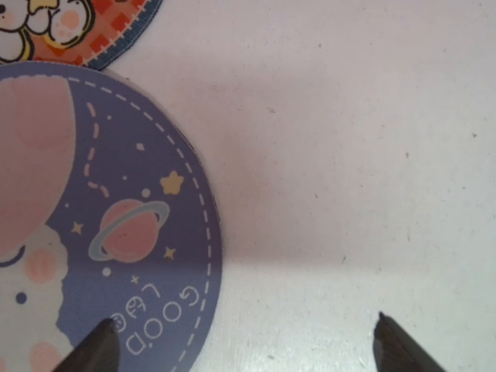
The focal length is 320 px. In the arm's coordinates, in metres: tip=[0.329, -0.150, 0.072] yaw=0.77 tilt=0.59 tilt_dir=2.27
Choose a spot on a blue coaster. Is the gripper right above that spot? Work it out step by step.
Blue coaster: at (36, 219)
Going straight down, the gripper lands at: (235, 282)
Gap right in the picture: about -0.098 m
Gap up in the picture: about 0.028 m
Picture right, in the arm's axes = (cos(yaw), sin(yaw)) = (cos(0.77), sin(0.77)) = (0.718, 0.696)
Picture up, in the arm's axes = (-sin(yaw), cos(yaw)) = (-0.696, 0.718)
Move = gap right * picture right + gap up * picture up = -0.098 * (0.718, 0.696) + 0.028 * (-0.696, 0.718) = (-0.090, -0.048) m
Goal = tip + move = (0.329, -0.150) + (-0.090, -0.048) = (0.239, -0.198) m
Distance to move = sqrt((-0.090)^2 + (-0.048)^2) = 0.102 m
Lined up (within 0.02 m)? 0.102 >= 0.02, so no
